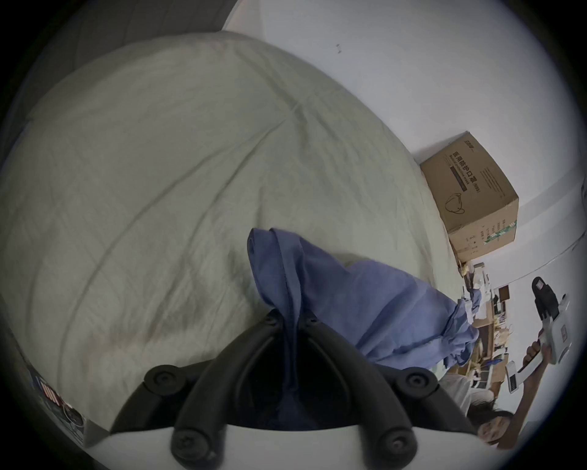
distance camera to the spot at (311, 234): 16.2 centimetres
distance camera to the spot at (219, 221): 12.0 centimetres
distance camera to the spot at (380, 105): 73.5 centimetres
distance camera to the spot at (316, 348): 6.7 centimetres
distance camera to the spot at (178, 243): 9.9 centimetres
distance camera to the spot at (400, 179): 41.7 centimetres
